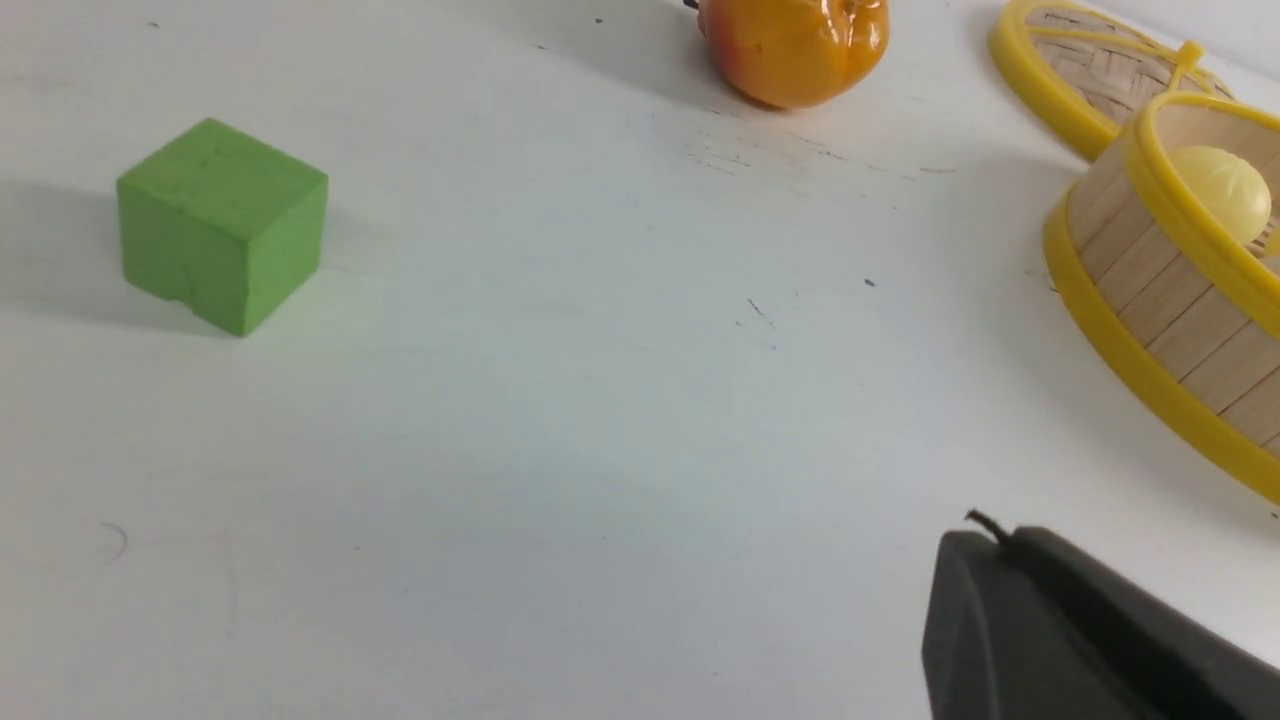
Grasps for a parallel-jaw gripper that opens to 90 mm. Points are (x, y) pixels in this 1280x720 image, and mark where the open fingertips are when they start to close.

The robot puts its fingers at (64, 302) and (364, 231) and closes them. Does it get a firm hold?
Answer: Yes

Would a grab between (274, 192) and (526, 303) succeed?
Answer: No

